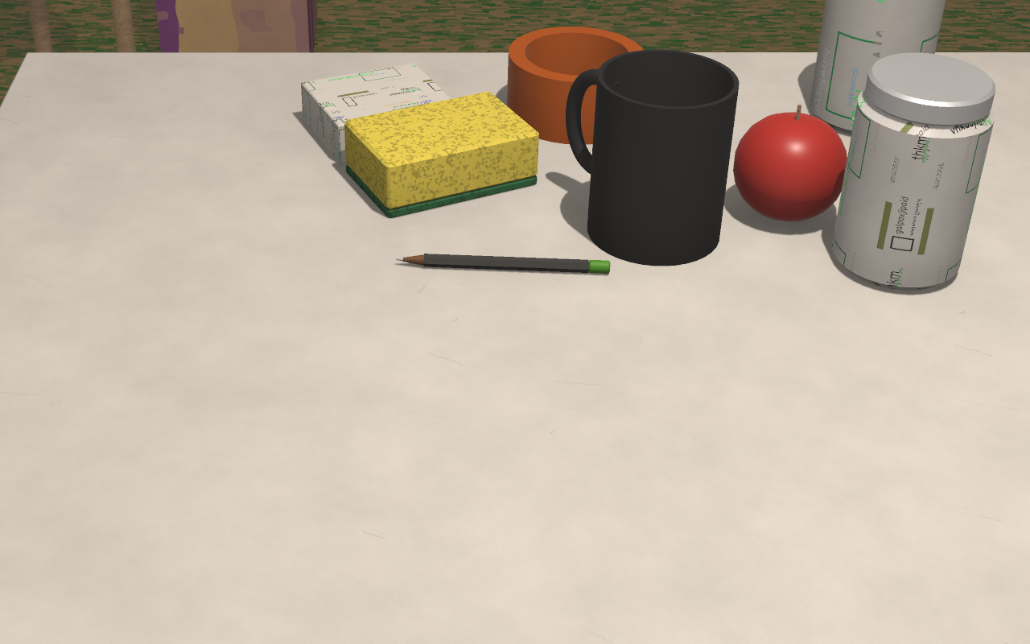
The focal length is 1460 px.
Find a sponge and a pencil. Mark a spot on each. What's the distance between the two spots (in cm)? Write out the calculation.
Sponge: pixel (440, 154), depth ≈ 93.7 cm
Pencil: pixel (509, 263), depth ≈ 89.1 cm
Difference across the image ≈ 8.5 cm
Depth difference = 93.7 − 89.1 = 4.6 cm
Distance = √(difference across the image² + depth difference²) = √(8.5² + 4.6²) = 9.7 cm
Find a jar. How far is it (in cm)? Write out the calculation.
Pixel: (913, 170)
Edge pixels: (893, 288), (936, 54)
Span in pixels = √((936 − 893)² + (288 − 54)²) = 238 px
Physical span ≈ 14.1 cm
Distance from the camera = focal length × physical span ÷ span in pixels = 1460 × 14.1 ÷ 238 = 86.5 cm
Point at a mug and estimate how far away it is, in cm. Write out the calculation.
Pixel: (656, 154)
Edge pixels: (631, 262), (658, 49)
Span in pixels = √((658 − 631)² + (262 − 49)²) = 215 px
Physical span ≈ 13.5 cm
Distance from the camera = focal length × physical span ÷ span in pixels = 1460 × 13.5 ÷ 215 = 91.7 cm
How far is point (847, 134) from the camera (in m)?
1.066
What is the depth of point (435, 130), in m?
0.963
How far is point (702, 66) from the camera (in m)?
0.910
